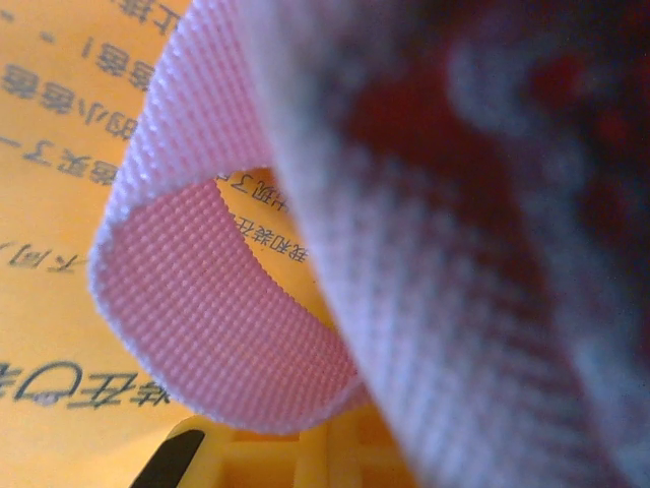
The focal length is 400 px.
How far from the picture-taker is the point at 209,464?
0.183ft

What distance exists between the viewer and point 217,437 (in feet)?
0.20

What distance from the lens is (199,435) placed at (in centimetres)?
6.3
